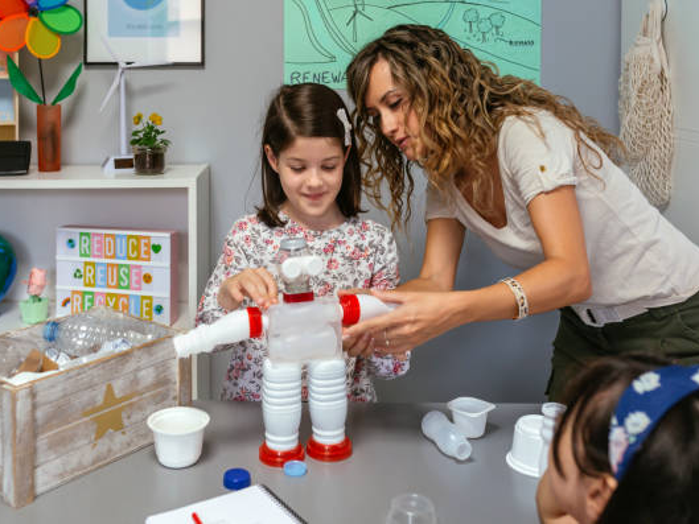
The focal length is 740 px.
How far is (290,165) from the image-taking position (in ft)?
5.13

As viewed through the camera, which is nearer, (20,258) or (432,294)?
(432,294)

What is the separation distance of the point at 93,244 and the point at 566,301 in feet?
4.57

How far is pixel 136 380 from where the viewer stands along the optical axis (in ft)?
3.87

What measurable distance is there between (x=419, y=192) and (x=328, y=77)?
44 cm

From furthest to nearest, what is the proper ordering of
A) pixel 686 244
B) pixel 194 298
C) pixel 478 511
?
pixel 194 298 → pixel 686 244 → pixel 478 511

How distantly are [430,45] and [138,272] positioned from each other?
1112 mm

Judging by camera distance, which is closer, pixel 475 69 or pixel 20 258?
pixel 475 69

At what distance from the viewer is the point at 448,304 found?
1207mm

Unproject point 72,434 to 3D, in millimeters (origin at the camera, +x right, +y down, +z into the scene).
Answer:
(-409, 255, 1092)

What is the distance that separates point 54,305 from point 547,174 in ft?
5.06

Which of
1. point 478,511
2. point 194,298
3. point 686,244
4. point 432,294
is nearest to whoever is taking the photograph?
point 478,511

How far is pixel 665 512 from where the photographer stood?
58cm

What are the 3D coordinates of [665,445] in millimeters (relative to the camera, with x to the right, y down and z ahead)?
(250, 145, 581)

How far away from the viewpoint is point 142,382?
119 centimetres

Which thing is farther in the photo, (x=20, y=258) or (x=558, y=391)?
(x=20, y=258)

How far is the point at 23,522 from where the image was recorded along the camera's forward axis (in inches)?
38.7

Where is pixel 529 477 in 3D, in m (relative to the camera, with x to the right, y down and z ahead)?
(0.27, 0.33, 1.11)

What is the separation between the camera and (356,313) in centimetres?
113

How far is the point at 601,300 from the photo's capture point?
144 cm

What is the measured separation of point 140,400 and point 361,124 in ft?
2.34

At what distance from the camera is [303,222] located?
1705 millimetres

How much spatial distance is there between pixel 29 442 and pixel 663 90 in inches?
65.2
